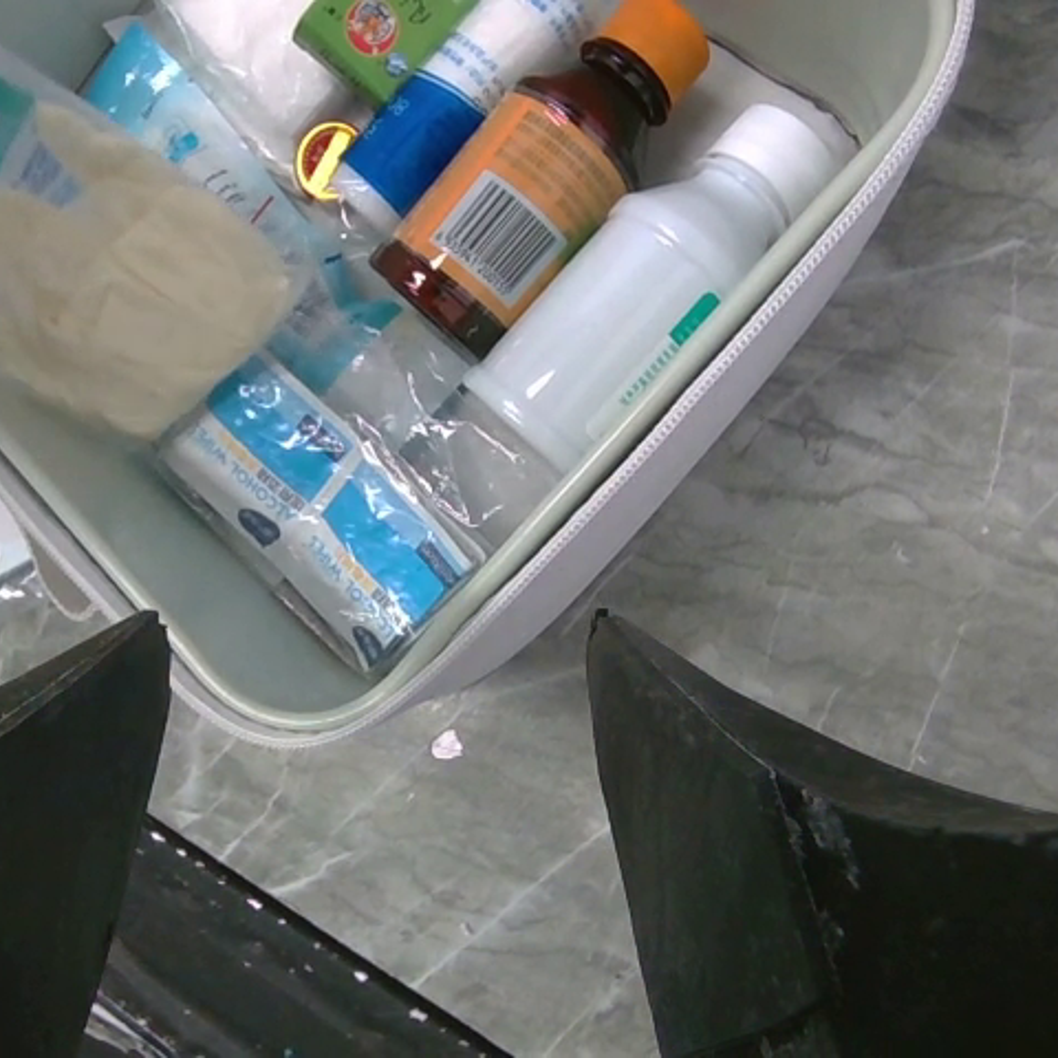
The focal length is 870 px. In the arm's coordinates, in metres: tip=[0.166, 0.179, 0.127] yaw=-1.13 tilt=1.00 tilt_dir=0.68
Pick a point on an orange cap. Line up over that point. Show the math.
Orange cap: pixel (677, 54)
Spot straight below the gripper: (447, 625)
Offset right in the picture ≈ 0.048 m
Offset up in the picture ≈ 0.144 m
Picture right, in the arm's axes = (cos(yaw), sin(yaw)) = (cos(-1.13), sin(-1.13)) = (0.427, -0.904)
Picture up, in the arm's axes = (-sin(yaw), cos(yaw)) = (0.904, 0.427)
Move = offset right · picture right + offset up · picture up = 0.048 · (0.427, -0.904) + 0.144 · (0.904, 0.427) = (0.151, 0.018) m
New position = tip + move = (0.166, 0.179) + (0.151, 0.018) = (0.317, 0.197) m
Distance to move = √(0.151² + 0.018²) = 0.152 m
Lined up before the move (within 0.02 m)? 0.152 ≥ 0.02, so no
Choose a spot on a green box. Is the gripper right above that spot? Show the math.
Green box: pixel (373, 42)
Spot straight below the gripper: (447, 625)
Offset right in the picture ≈ -0.035 m
Offset up in the picture ≈ 0.165 m
Picture right, in the arm's axes = (cos(yaw), sin(yaw)) = (cos(-1.13), sin(-1.13)) = (0.427, -0.904)
Picture up, in the arm's axes = (-sin(yaw), cos(yaw)) = (0.904, 0.427)
Move = offset right · picture right + offset up · picture up = -0.035 · (0.427, -0.904) + 0.165 · (0.904, 0.427) = (0.134, 0.102) m
New position = tip + move = (0.166, 0.179) + (0.134, 0.102) = (0.300, 0.281) m
Distance to move = √(0.134² + 0.102²) = 0.168 m
Lined up (within 0.02 m)? 0.168 ≥ 0.02, so no
